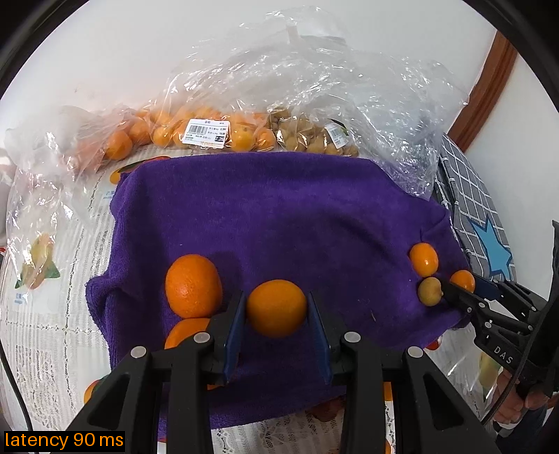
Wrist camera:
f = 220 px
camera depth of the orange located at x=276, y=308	0.101 m
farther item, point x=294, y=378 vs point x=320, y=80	point x=320, y=80
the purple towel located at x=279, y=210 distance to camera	0.204 m
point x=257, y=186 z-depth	0.211 m
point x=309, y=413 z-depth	0.114 m
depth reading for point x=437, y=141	0.209 m
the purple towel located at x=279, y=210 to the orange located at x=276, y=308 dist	0.121 m
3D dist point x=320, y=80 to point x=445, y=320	0.321 m
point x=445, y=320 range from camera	0.139 m
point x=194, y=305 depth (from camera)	0.110 m
